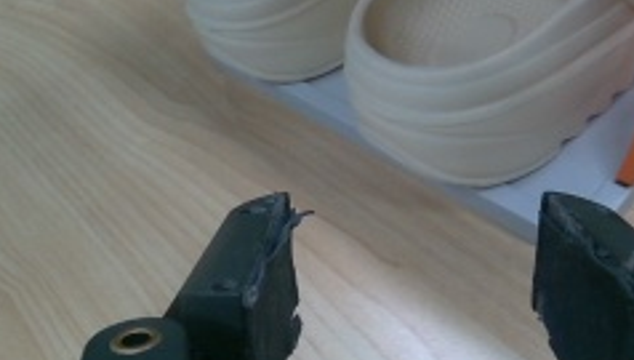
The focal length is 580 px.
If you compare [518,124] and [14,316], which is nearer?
[518,124]

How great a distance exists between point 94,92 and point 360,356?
0.231 metres

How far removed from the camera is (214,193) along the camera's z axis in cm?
26.6

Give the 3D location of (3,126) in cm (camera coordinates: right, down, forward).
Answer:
(-17.6, -3.0, 34.5)

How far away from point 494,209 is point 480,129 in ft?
0.121

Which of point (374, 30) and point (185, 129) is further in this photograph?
point (185, 129)

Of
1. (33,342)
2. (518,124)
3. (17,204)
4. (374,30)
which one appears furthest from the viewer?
(17,204)

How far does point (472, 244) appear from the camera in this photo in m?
0.212

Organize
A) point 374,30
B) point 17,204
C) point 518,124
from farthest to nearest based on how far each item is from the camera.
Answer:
point 17,204, point 374,30, point 518,124

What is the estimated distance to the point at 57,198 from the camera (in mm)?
294

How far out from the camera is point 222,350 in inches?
2.90

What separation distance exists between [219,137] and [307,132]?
45 millimetres

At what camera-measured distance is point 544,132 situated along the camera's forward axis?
7.74 inches

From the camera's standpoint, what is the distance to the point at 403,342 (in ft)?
0.643

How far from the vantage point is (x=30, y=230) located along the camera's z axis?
0.285m

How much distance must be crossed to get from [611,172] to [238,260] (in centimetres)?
17.0

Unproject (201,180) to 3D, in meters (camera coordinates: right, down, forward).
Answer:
(-0.053, 0.000, 0.274)

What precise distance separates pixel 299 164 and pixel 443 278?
89 millimetres

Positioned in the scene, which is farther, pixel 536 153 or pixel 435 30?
pixel 435 30

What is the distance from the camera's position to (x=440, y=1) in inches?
9.20

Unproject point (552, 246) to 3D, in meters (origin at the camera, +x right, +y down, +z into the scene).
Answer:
(0.040, 0.011, 0.094)

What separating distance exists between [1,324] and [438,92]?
0.205 metres

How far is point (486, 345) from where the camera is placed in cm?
18.7
